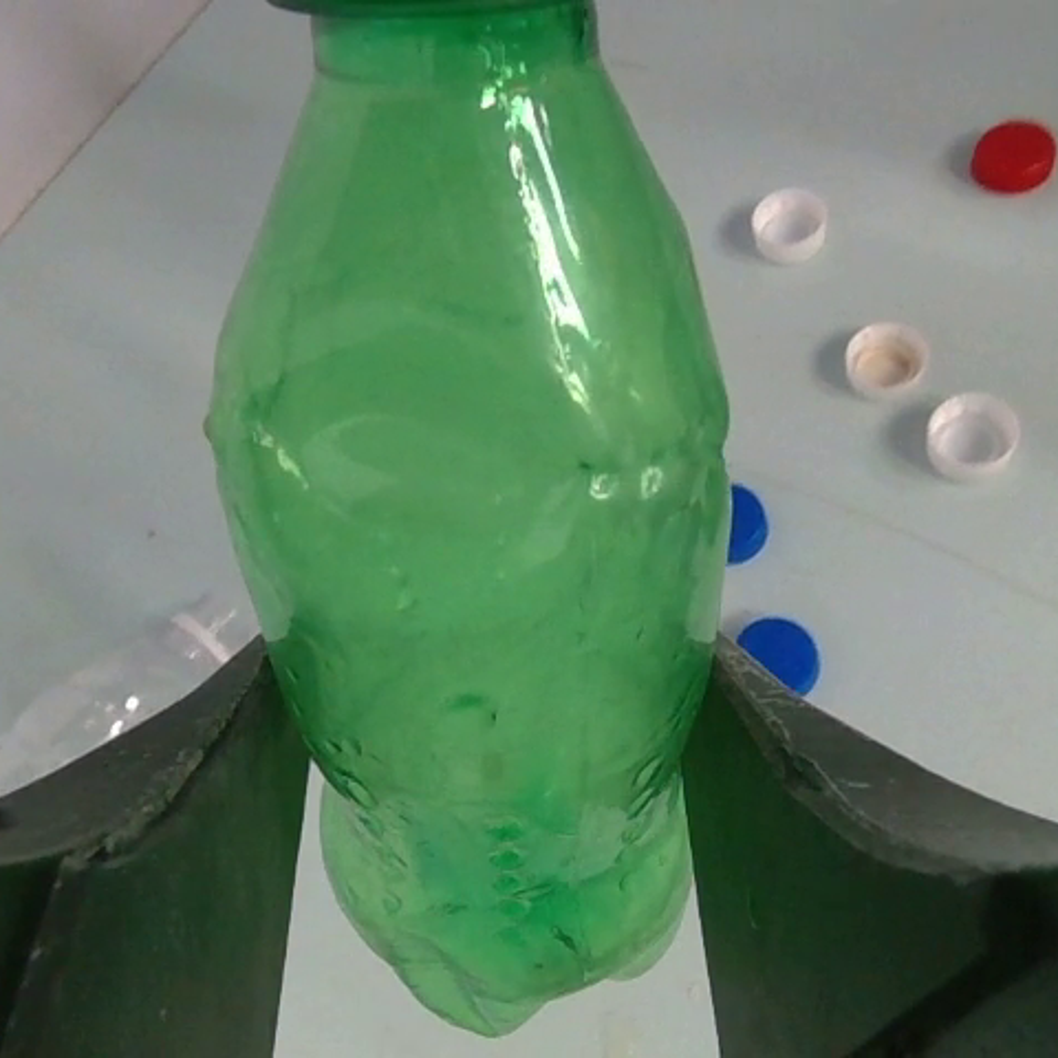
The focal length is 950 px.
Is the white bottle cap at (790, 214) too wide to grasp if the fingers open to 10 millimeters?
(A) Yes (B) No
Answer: (A) Yes
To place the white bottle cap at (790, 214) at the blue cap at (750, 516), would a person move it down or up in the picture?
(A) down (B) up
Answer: (A) down
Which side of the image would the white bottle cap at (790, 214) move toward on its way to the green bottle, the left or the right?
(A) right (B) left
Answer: (B) left
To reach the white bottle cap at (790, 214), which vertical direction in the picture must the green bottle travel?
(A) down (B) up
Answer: (B) up
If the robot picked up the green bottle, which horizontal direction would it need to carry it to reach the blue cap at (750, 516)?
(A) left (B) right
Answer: (B) right
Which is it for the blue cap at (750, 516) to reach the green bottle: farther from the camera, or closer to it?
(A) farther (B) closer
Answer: (B) closer
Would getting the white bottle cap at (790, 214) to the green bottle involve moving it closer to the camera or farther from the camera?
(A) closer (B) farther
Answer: (A) closer
